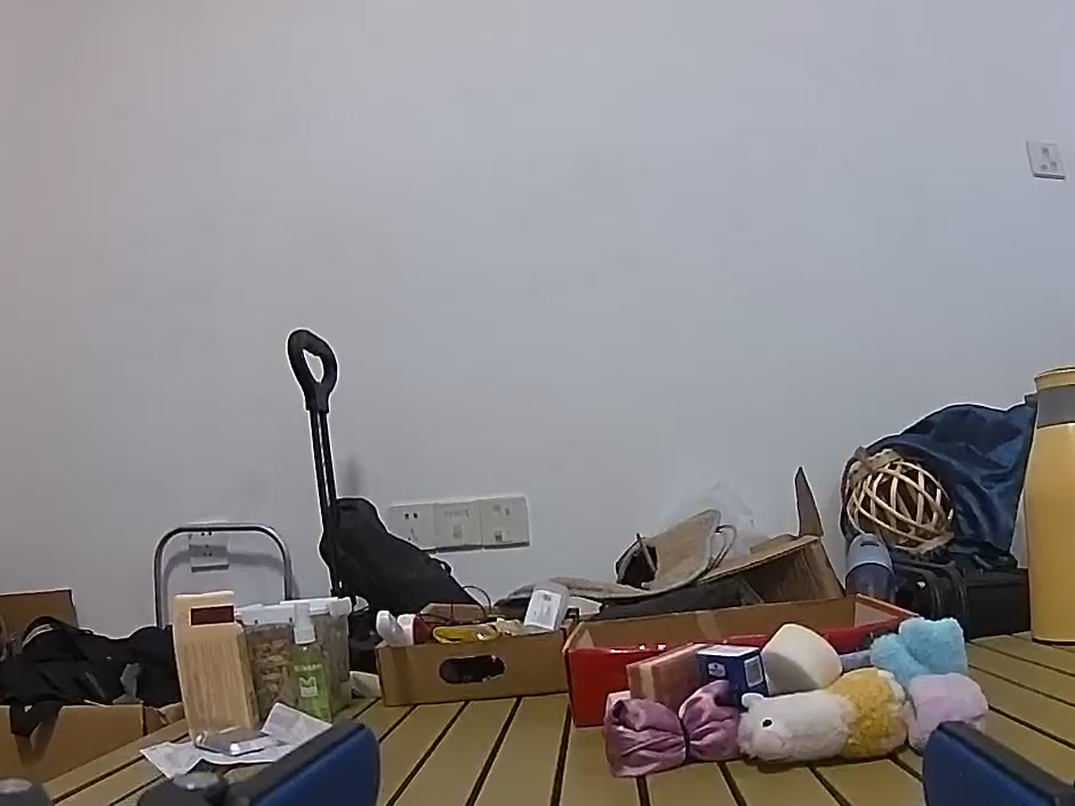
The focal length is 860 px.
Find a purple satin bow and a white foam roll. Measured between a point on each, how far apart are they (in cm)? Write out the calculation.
Purple satin bow: pixel (671, 729), depth ≈ 59.9 cm
White foam roll: pixel (802, 657), depth ≈ 62.4 cm
Difference in the image plane ≈ 10.9 cm
Depth difference = 62.4 - 59.9 = 2.5 cm
Distance = √(difference in the image plane² + depth difference²) = √(10.9² + 2.5²) = 11.2 cm
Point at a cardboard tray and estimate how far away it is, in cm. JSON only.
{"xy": [471, 667], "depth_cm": 91.6}
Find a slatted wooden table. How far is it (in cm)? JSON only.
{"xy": [522, 775], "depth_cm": 61.2}
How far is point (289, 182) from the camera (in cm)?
151.6
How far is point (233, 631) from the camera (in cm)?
79.2
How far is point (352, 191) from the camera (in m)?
1.525
